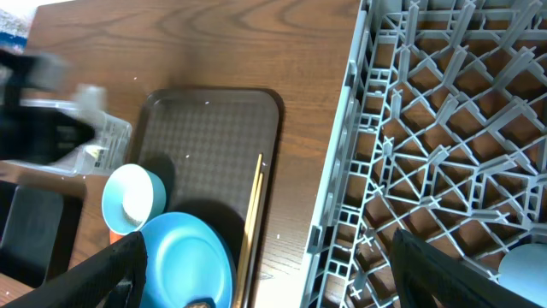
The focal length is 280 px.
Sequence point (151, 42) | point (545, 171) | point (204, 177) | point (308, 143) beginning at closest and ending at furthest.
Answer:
point (545, 171), point (308, 143), point (204, 177), point (151, 42)

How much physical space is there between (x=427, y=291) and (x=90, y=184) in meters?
0.667

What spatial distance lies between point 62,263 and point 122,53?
0.465m

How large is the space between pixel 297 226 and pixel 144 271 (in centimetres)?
33.9

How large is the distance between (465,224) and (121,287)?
1.210 feet

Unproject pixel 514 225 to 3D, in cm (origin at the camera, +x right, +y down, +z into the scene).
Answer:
(26.3, 7.9, 29.7)

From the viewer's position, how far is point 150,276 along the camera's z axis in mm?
463

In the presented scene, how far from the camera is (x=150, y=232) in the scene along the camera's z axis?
449 millimetres

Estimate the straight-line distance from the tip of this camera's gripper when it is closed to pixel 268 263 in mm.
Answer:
340

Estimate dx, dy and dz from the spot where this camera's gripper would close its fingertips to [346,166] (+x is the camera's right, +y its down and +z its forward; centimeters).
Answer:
(10.0, -1.7, 27.1)

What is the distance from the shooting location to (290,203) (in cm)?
41.5

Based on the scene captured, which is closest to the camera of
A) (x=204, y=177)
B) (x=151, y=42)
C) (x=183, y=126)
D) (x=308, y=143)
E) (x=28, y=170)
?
(x=308, y=143)

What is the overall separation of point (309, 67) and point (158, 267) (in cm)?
41.6

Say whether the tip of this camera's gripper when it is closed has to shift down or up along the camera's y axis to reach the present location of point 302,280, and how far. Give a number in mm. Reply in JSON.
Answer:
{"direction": "down", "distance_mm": 99}

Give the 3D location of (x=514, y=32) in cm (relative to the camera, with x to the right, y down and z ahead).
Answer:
(27.3, -13.4, 30.9)

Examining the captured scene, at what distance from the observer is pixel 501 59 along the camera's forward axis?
338 millimetres

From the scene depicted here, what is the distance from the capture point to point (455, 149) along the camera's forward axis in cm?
33.6

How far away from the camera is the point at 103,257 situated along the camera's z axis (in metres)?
0.070

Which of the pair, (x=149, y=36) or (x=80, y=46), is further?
(x=80, y=46)

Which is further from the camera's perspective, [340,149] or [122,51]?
[122,51]

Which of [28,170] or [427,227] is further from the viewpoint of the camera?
[28,170]

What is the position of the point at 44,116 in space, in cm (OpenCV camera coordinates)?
(-25.1, -4.0, 30.5)

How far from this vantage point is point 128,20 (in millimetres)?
645

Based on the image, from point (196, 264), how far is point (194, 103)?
0.281 meters

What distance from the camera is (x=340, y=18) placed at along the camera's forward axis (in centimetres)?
44.1

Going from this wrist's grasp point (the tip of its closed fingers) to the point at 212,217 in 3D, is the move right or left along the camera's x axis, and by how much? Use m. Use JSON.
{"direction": "left", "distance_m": 0.096}

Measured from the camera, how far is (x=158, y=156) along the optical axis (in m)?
0.525
